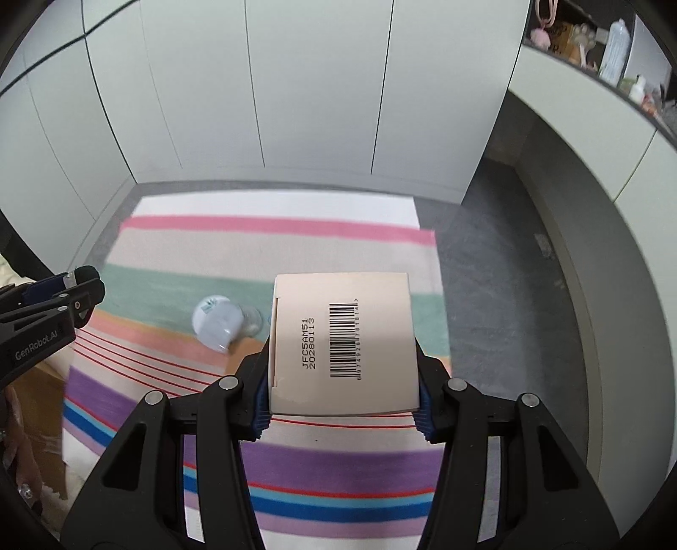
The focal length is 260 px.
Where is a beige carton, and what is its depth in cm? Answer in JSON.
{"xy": [342, 352], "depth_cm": 8.2}
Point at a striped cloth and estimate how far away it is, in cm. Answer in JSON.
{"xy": [328, 482], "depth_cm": 19.9}
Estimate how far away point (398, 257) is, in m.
0.359
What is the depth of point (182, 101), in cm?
77.5
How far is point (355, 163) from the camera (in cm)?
101.5
